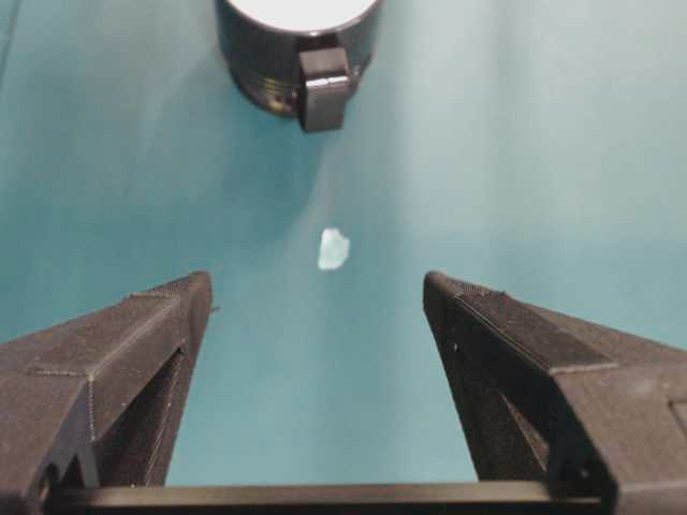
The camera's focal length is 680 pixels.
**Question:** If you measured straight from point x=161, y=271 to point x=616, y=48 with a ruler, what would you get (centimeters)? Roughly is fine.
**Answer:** 24 cm.

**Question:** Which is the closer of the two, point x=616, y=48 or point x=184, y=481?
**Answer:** Point x=184, y=481.

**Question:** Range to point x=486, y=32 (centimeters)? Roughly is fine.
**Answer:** 33 cm.

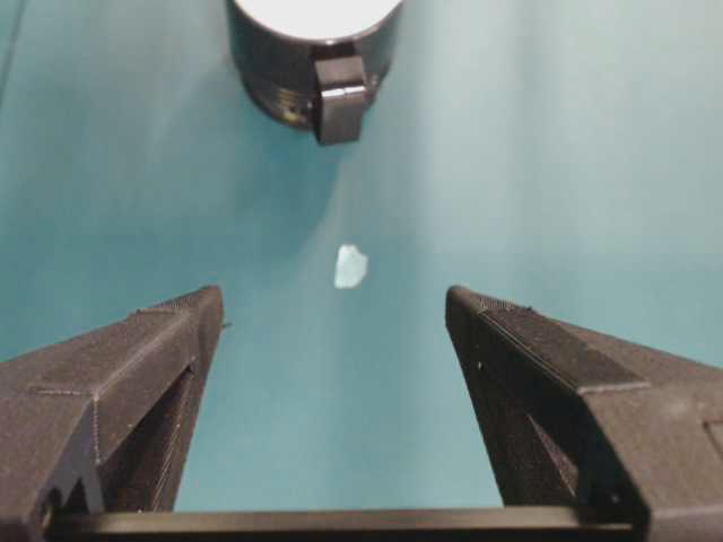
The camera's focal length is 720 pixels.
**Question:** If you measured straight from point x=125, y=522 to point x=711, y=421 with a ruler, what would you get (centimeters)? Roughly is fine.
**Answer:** 7 cm.

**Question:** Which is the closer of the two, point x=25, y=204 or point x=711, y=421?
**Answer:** Point x=711, y=421.

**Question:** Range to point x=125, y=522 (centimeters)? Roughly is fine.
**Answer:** 8 cm.

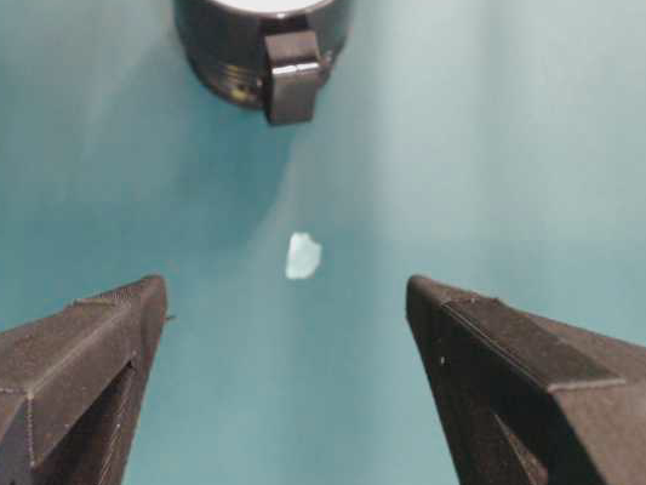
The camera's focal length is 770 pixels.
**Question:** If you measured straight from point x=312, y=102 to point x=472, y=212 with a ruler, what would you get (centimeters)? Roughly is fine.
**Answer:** 8 cm.

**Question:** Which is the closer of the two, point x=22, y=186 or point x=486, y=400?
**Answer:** Point x=486, y=400.

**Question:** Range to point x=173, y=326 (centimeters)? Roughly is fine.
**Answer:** 28 cm.

